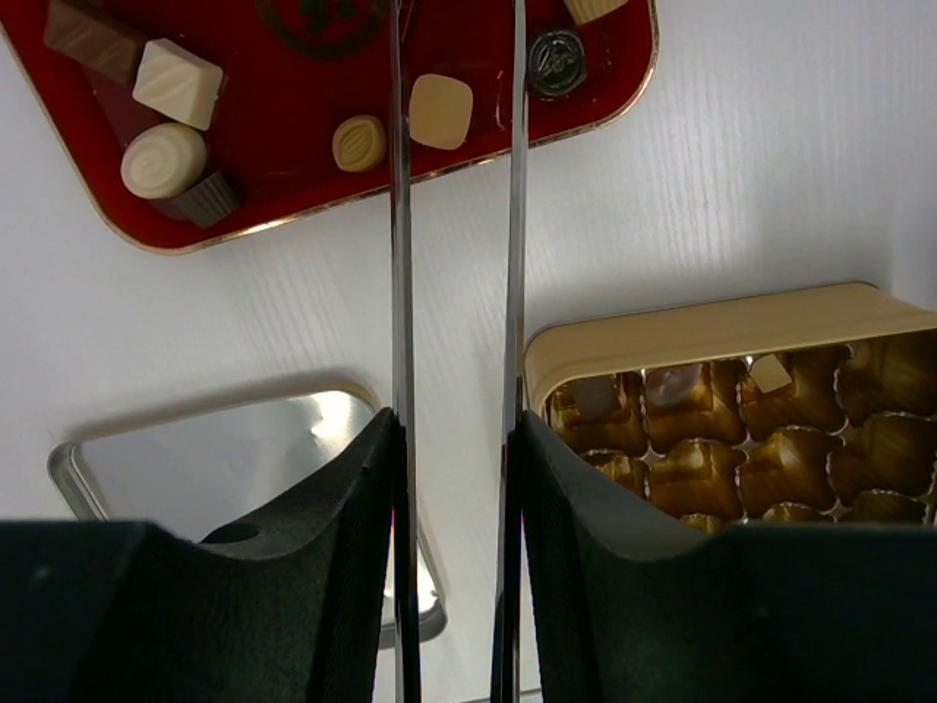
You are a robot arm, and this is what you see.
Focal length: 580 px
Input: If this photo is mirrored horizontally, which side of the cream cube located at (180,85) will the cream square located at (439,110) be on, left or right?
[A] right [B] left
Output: [B]
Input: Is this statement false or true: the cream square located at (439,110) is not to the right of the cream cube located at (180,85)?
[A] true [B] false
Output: [B]
